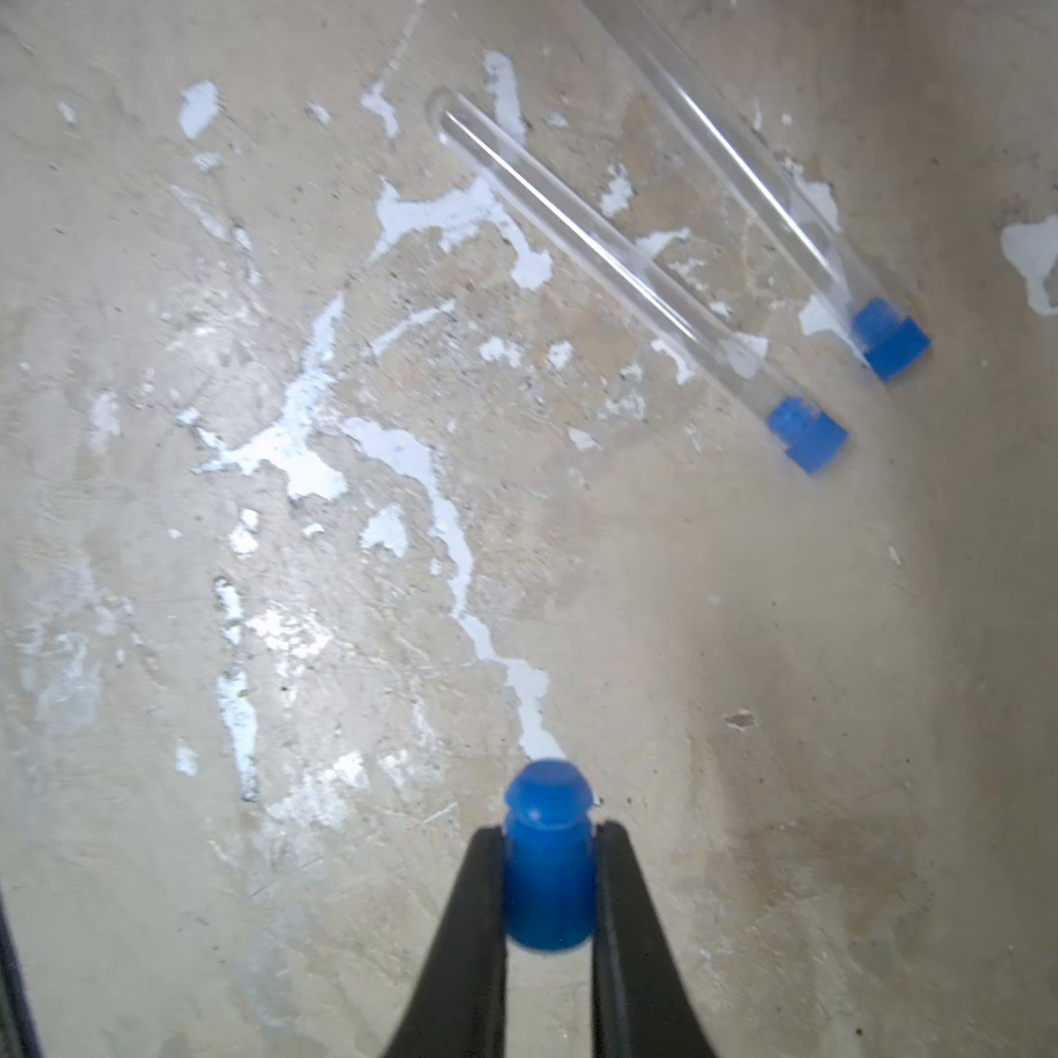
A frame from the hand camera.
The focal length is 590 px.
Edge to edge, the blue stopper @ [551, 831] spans 13 millimetres.
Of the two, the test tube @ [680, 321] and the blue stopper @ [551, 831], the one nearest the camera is the blue stopper.
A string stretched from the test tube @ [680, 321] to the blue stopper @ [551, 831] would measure 154 millimetres.
